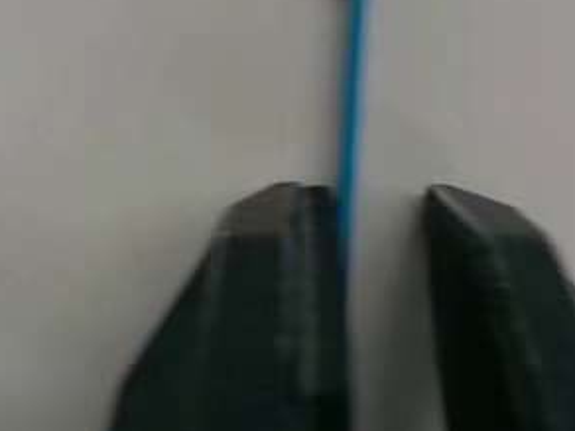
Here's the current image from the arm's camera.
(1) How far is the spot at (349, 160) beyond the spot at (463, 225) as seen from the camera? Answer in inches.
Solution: Approximately 0.8 in.
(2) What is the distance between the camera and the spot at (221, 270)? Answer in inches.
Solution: Approximately 2.8 in.
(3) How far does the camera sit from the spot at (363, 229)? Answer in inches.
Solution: Approximately 3.9 in.
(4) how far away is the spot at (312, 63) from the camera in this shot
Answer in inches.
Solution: Approximately 4.1 in.
